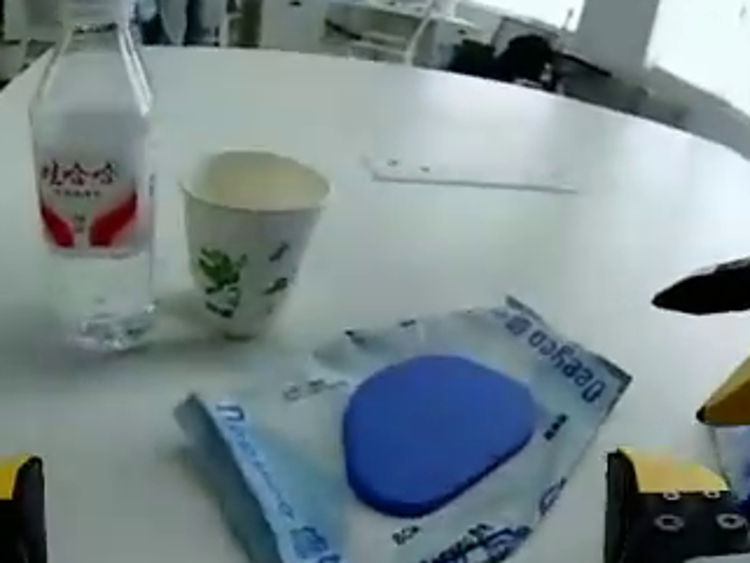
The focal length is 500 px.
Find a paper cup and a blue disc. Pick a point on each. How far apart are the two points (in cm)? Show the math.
Paper cup: at (232, 251), depth: about 22.5 cm
Blue disc: at (435, 424), depth: about 21.4 cm
Difference in the image plane: about 12.3 cm
Depth difference = 22.5 - 21.4 = 1.1 cm
Distance = sqrt(difference in the image plane^2 + depth difference^2) = sqrt(12.3^2 + 1.1^2) = 12.3 cm
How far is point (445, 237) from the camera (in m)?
0.39
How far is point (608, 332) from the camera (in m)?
0.31
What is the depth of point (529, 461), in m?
0.21
